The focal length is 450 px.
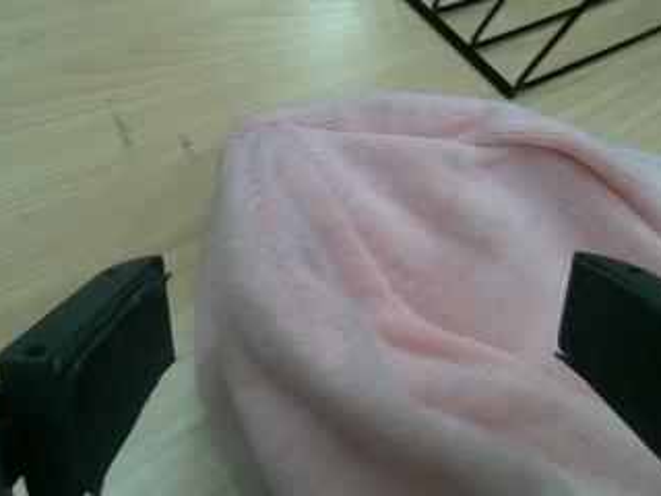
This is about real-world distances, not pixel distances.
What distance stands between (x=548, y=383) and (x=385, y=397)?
52mm

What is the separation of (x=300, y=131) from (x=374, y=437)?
0.391 feet

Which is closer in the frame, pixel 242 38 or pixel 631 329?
pixel 631 329

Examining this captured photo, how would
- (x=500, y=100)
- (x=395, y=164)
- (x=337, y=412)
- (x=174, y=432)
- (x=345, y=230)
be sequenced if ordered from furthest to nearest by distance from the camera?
(x=500, y=100) → (x=395, y=164) → (x=345, y=230) → (x=174, y=432) → (x=337, y=412)

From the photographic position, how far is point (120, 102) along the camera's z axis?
185 mm

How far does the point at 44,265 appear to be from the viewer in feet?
0.48

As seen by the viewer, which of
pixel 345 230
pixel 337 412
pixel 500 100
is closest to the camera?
pixel 337 412

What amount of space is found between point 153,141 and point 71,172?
3.3cm

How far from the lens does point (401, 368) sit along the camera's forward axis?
121 mm

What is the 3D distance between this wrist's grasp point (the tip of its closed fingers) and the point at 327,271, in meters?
0.03

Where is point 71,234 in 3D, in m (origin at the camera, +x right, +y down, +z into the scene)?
(-0.091, -0.005, 0.153)

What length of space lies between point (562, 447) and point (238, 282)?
0.10 meters

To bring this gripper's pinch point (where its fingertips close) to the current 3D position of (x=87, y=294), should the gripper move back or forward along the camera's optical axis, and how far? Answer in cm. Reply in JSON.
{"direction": "back", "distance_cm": 3.9}

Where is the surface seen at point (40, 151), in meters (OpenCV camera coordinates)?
(-0.113, -0.037, 0.169)

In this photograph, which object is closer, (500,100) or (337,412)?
(337,412)

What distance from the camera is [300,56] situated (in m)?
0.21

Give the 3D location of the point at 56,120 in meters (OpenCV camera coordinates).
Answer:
(-0.111, -0.052, 0.177)

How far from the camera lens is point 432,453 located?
3.96 inches

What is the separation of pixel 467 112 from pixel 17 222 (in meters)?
0.18

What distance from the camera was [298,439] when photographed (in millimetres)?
105

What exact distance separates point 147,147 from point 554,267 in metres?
0.16

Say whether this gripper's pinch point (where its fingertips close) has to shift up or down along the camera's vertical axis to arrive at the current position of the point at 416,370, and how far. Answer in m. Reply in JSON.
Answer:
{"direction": "down", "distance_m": 0.027}

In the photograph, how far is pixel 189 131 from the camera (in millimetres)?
180

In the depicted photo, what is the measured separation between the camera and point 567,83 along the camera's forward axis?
213mm

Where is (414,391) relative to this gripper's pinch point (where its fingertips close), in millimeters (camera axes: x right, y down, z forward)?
(14, 31, 3)

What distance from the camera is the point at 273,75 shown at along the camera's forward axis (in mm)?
200
